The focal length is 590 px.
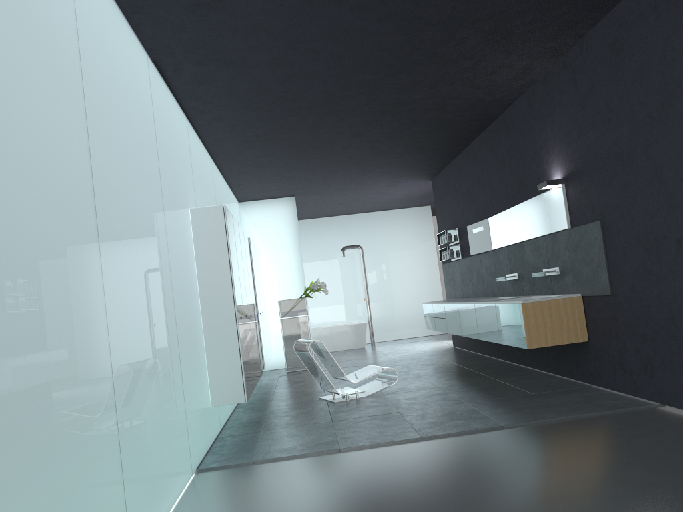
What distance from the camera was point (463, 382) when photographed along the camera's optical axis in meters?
8.28

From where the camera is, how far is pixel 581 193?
6.64m

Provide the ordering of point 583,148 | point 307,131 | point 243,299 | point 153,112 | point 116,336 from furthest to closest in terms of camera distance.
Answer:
point 307,131
point 243,299
point 583,148
point 153,112
point 116,336

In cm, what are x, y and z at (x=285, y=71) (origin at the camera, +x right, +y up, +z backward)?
(-59, 206, -617)

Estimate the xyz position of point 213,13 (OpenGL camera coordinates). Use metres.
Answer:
(-1.04, 2.07, -4.79)

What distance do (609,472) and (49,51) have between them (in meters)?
4.24

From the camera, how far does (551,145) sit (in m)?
7.26

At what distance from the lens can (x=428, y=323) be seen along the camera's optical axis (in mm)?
12046

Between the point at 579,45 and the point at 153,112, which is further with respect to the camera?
the point at 579,45

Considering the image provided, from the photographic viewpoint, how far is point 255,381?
7720 mm

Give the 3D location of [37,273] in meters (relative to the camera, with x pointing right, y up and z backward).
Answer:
(-1.31, -0.02, -2.55)

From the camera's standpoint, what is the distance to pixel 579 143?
6550 mm

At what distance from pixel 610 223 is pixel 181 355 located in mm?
4472

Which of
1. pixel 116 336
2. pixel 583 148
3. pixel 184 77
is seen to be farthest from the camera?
pixel 583 148

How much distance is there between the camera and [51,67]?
299 cm

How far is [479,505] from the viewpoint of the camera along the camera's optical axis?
3.70 meters

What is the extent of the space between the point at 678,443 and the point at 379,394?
167 inches

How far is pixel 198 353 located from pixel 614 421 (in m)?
4.04

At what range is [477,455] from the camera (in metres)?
4.77

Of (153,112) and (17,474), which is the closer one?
(17,474)

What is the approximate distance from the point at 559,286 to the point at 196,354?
4.51m

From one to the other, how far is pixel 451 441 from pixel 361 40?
3824mm

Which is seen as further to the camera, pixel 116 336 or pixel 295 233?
pixel 295 233
